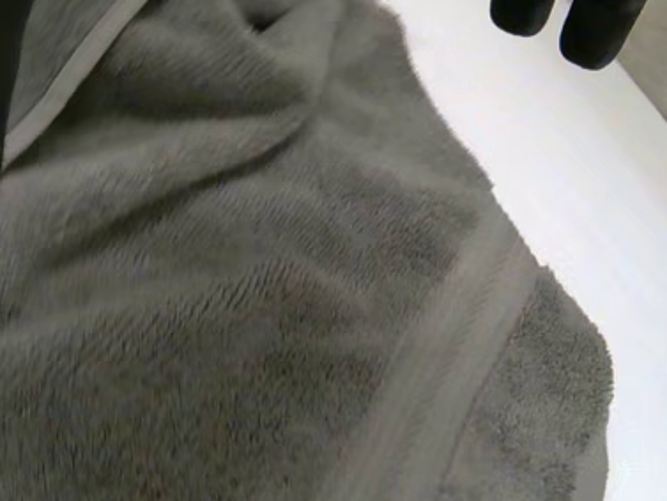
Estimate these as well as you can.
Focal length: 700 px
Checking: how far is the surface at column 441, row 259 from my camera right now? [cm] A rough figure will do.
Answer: approximately 31 centimetres
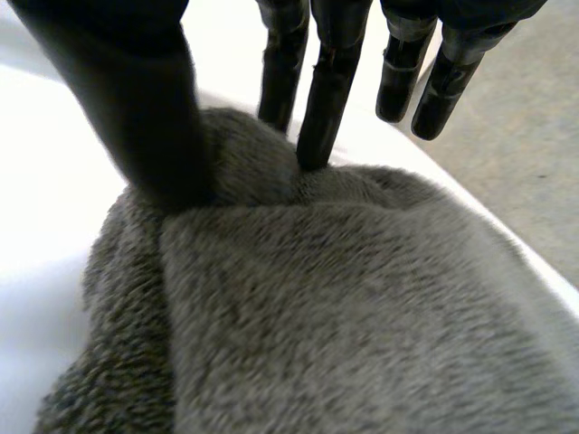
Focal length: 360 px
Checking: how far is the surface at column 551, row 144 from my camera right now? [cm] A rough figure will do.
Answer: approximately 60 centimetres
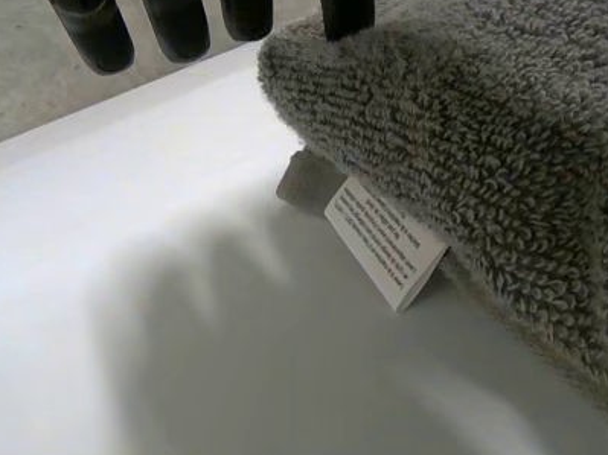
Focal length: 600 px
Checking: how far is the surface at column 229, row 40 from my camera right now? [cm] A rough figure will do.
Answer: approximately 65 centimetres
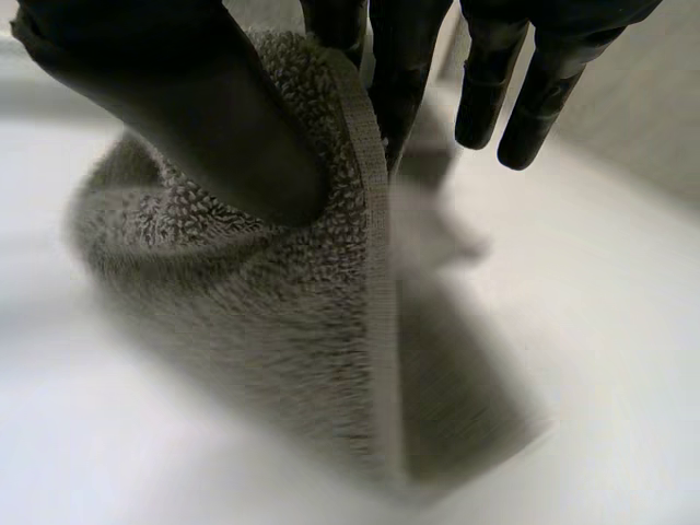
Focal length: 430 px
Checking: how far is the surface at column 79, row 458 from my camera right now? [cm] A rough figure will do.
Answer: approximately 16 centimetres
